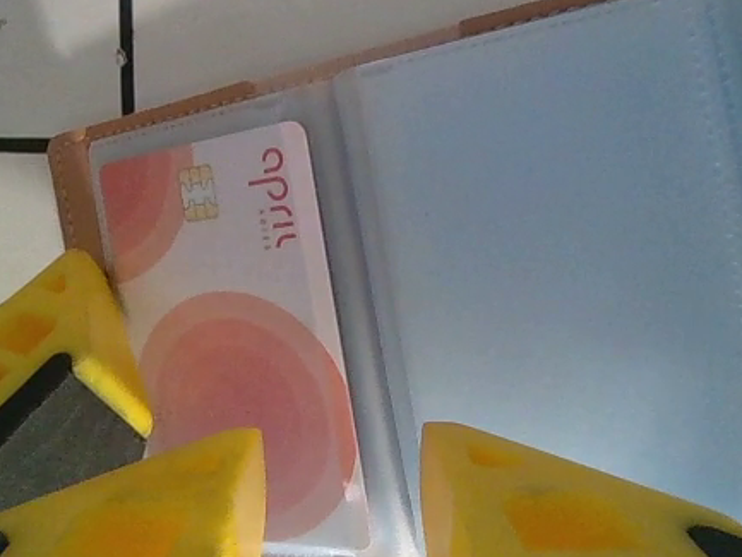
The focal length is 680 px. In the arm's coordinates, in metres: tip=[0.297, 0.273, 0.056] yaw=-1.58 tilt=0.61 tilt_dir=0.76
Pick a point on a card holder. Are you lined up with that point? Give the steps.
Card holder: at (583, 256)
Spot straight below the gripper: (422, 390)
Gap right in the picture ≈ 0.028 m
Gap up in the picture ≈ 0.026 m
Picture right, in the arm's axes = (cos(yaw), sin(yaw)) = (cos(-1.58), sin(-1.58)) = (-0.009, -1.000)
Picture up, in the arm's axes = (-sin(yaw), cos(yaw)) = (1.000, -0.009)
Move = gap right × picture right + gap up × picture up = 0.028 × (-0.009, -1.000) + 0.026 × (1.000, -0.009) = (0.026, -0.028) m
New position = tip + move = (0.297, 0.273) + (0.026, -0.028) = (0.323, 0.245) m
Distance to move = √(0.026² + (-0.028)²) = 0.038 m
Lined up (within 0.02 m)? 0.038 ≥ 0.02, so no
